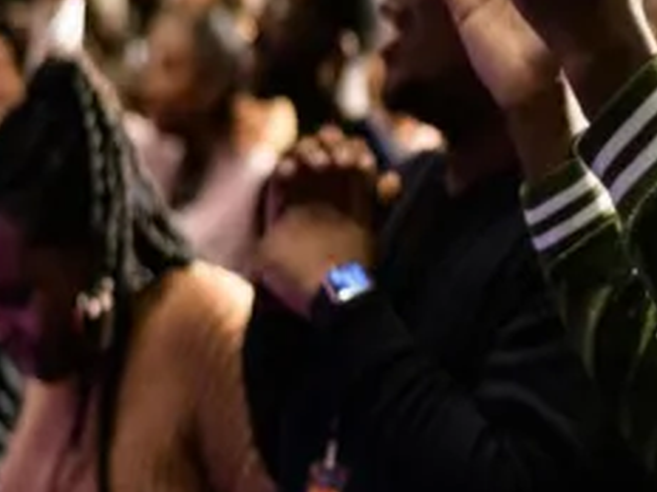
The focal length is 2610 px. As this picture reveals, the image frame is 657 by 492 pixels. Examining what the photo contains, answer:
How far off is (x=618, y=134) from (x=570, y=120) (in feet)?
0.83

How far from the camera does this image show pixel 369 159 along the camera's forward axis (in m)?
2.70

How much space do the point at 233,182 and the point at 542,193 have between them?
11.2 feet

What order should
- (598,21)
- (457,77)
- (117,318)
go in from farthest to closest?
(117,318) > (457,77) > (598,21)

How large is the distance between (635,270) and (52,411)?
5.15 feet

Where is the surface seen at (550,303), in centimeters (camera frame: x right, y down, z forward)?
(22, 6, 255)

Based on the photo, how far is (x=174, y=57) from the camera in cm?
544

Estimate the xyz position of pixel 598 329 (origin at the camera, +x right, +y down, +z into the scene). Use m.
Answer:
(0.19, 0.06, 1.80)

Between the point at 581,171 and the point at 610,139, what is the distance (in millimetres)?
204

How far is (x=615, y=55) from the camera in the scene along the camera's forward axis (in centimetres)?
168

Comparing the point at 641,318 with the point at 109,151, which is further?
the point at 109,151

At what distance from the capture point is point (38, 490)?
315 centimetres

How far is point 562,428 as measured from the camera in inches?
98.4

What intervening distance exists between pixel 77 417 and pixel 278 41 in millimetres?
1770

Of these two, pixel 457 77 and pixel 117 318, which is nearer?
pixel 457 77

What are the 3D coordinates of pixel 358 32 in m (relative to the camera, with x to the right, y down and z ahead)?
(0.05, -0.40, 4.83)

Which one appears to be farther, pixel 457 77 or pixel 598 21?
pixel 457 77

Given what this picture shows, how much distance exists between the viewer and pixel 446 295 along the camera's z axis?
2.66m

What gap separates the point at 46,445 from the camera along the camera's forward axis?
3.19 metres

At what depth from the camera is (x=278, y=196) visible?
271 cm

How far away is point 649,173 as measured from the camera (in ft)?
5.42

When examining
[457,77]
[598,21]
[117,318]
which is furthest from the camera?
[117,318]

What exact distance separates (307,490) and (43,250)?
2.10 ft
